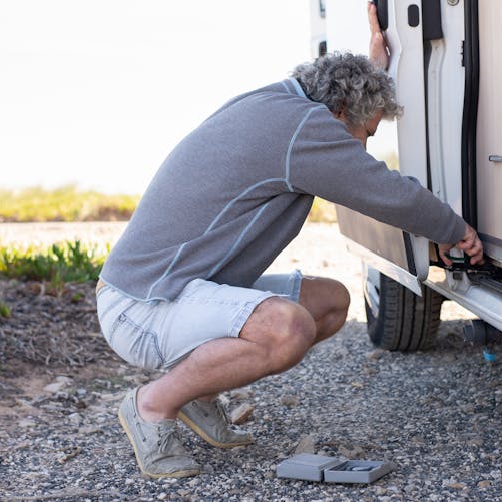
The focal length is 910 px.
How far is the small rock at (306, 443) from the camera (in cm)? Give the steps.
Edges: (295, 446), (315, 446)
Physical size ~ 6.9 cm
Size in pixels = 315 - 295 = 20 px
Distance = focal length * physical size / size in pixels = 910 * 6.9 / 20 = 313.9 cm
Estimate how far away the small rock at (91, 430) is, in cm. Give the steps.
Edges: (78, 431), (100, 428)
Physical size ~ 8.6 cm
Size in pixels = sqrt((100 - 78)**2 + (431 - 428)**2) = 22 px
Distance = focal length * physical size / size in pixels = 910 * 8.6 / 22 = 355.7 cm
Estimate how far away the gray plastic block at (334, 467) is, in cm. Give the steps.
Edges: (278, 464), (386, 474)
Physical size ~ 34.2 cm
Size in pixels = sqrt((386 - 278)**2 + (474 - 464)**2) = 108 px
Distance = focal length * physical size / size in pixels = 910 * 34.2 / 108 = 288.2 cm
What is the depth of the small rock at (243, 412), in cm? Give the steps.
Edges: (231, 421), (253, 406)
Physical size ~ 10.2 cm
Size in pixels = sqrt((253 - 231)**2 + (421 - 406)**2) = 27 px
Distance = focal length * physical size / size in pixels = 910 * 10.2 / 27 = 343.8 cm
